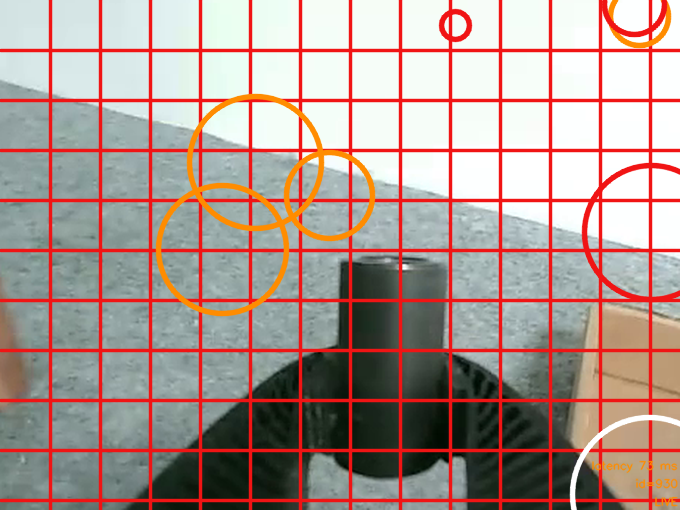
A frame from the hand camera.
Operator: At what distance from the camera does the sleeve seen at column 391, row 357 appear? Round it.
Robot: 5 inches
